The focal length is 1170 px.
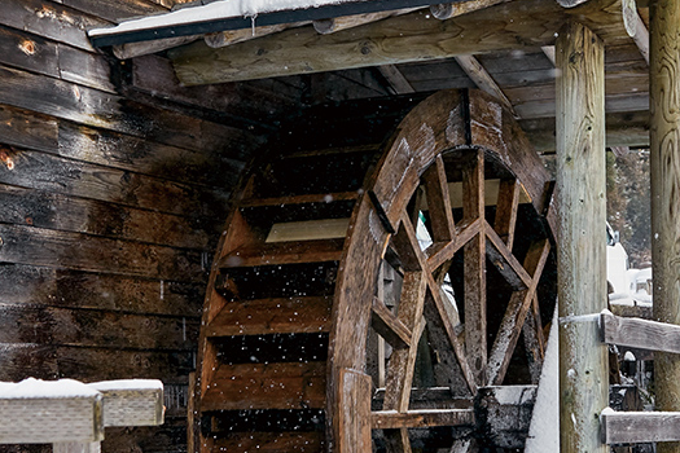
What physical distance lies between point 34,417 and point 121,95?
3.30 m

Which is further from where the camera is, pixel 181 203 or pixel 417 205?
pixel 417 205

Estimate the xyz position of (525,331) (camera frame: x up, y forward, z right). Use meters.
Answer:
(-0.68, 7.58, 1.19)

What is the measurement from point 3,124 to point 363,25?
5.42ft

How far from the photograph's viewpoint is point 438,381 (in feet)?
28.0

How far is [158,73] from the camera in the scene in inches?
227

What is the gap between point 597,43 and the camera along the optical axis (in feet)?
17.0

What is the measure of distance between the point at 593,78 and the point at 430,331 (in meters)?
2.17

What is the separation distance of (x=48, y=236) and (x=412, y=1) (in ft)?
6.12

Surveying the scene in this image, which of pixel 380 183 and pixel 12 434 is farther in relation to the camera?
pixel 380 183

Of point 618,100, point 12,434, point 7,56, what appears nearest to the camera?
point 12,434

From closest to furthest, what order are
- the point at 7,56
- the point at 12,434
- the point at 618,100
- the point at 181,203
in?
the point at 12,434 → the point at 7,56 → the point at 181,203 → the point at 618,100

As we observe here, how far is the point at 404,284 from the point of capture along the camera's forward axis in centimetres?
637

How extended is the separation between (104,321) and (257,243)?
2.87 ft

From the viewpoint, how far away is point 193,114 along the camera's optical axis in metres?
6.04

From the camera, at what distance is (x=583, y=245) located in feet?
15.9

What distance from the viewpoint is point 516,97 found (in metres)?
7.58

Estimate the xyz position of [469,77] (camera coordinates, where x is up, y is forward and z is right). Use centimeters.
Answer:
(92, 728, 80)

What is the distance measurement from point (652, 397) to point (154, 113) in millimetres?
4760

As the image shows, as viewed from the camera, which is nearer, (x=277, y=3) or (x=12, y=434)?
(x=12, y=434)

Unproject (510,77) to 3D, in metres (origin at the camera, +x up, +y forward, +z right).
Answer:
(0.90, 7.17, 1.03)

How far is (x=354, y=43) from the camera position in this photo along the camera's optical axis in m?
5.42

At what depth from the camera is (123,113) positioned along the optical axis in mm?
5573
